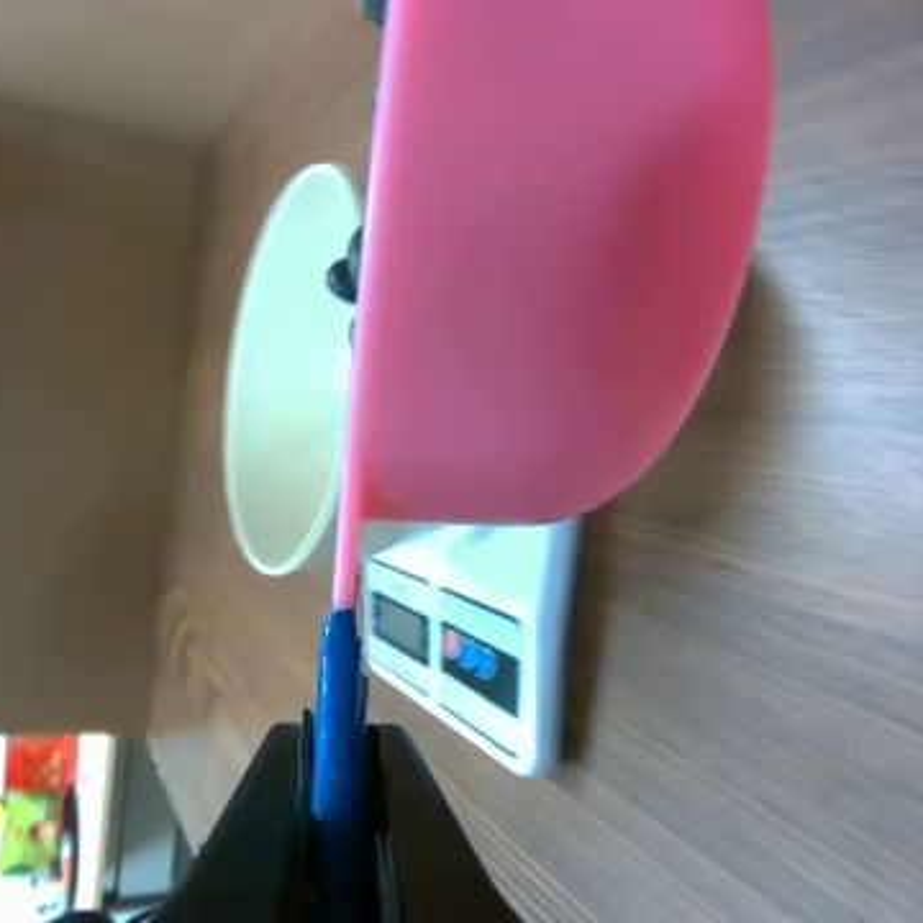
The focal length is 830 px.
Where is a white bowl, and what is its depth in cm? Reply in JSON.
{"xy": [291, 337], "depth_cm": 41.5}
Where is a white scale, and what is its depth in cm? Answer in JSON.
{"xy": [467, 590], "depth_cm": 34.7}
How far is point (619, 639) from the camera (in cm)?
29.5
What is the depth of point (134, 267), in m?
1.059
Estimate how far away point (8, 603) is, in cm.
103.8
